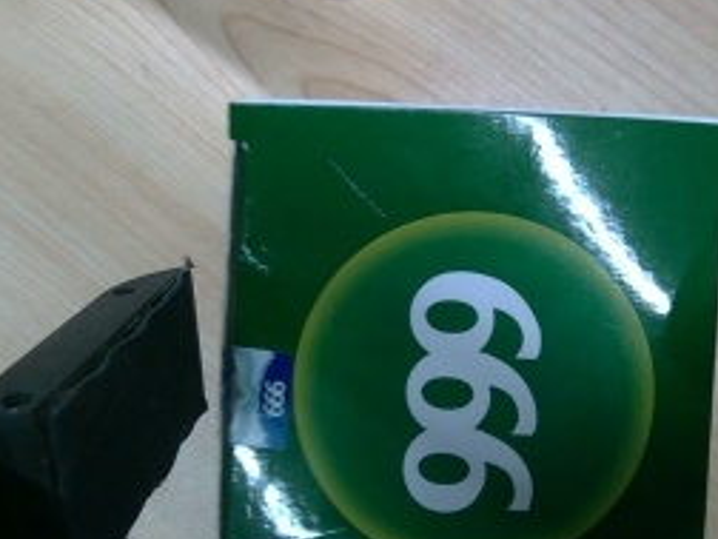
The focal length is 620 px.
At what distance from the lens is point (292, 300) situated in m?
0.095

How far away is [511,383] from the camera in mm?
91

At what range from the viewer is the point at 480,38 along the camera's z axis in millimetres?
164

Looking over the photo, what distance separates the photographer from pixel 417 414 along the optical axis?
0.304 feet

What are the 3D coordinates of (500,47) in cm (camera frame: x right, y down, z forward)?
(3.8, -6.0, 16.3)

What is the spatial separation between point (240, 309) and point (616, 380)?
0.188 feet

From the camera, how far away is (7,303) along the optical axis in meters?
0.183

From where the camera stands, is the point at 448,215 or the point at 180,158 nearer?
the point at 448,215

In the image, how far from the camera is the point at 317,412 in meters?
0.095

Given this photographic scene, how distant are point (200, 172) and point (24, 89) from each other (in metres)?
0.055

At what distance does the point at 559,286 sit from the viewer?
0.089 metres

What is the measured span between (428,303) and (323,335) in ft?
0.054

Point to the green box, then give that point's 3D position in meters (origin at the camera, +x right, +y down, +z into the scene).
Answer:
(474, 352), at (0.017, 0.012, 0.091)

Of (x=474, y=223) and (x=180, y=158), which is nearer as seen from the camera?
(x=474, y=223)

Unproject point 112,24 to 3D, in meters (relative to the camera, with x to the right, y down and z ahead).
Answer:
(-0.068, -0.068, 0.175)

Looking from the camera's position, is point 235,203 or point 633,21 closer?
point 235,203

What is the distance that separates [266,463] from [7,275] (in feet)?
0.405

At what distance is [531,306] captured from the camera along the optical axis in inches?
3.54
